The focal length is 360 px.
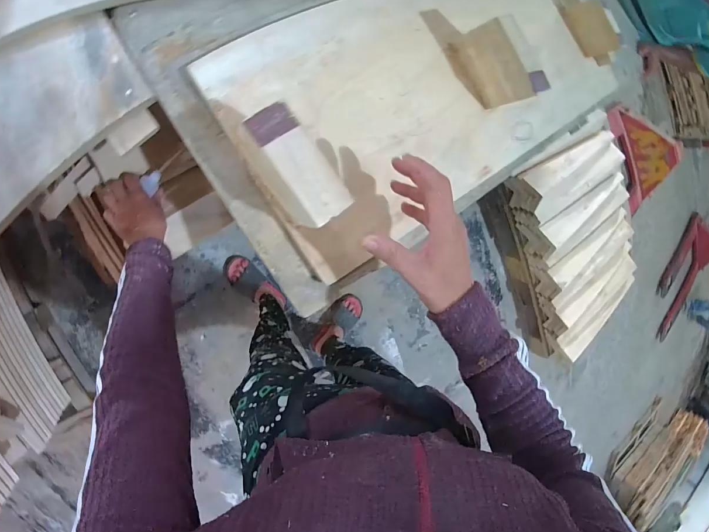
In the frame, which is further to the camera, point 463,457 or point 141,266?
point 141,266

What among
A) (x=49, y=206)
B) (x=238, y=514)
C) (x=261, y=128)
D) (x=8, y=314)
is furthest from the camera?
(x=8, y=314)

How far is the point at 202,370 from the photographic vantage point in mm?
1186

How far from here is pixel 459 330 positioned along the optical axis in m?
0.314

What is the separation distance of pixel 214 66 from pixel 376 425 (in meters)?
0.409

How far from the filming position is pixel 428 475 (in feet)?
0.698

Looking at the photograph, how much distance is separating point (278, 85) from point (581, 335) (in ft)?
5.367

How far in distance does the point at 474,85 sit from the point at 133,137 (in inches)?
17.31

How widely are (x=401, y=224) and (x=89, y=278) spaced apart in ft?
3.561

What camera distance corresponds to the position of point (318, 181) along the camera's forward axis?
0.285m

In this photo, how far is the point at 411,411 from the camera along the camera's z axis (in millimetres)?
347

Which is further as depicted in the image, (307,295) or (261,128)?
(307,295)

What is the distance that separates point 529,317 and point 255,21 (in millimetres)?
1619

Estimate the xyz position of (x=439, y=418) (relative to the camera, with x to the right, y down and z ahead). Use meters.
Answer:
(0.091, 0.155, 0.343)

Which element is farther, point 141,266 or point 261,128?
point 141,266

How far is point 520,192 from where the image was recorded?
1203mm

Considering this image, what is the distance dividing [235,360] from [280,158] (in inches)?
42.13

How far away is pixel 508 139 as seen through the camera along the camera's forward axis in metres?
0.472

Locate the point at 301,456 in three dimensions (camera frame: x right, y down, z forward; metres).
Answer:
(-0.041, 0.159, 0.269)

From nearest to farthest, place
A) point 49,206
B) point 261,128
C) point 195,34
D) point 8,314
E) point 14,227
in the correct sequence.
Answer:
point 261,128, point 195,34, point 49,206, point 8,314, point 14,227

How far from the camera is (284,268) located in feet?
1.329

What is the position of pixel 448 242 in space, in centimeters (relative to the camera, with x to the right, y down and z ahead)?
(8.1, -2.1, 30.5)

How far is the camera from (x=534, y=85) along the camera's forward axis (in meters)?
0.357
